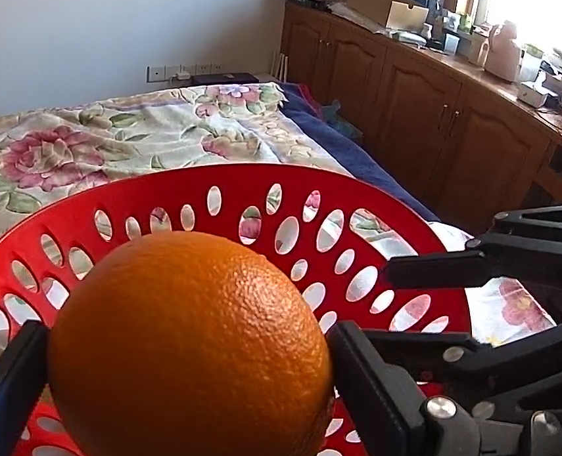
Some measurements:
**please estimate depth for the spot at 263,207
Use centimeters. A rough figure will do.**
28 cm.

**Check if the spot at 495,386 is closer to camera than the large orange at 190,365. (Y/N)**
N.

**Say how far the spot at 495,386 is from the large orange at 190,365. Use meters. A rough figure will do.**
0.10 m.

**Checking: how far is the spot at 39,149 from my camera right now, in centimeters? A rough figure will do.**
87 cm.

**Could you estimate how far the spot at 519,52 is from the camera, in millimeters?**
1273 mm.

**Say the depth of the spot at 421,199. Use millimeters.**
1600 mm.

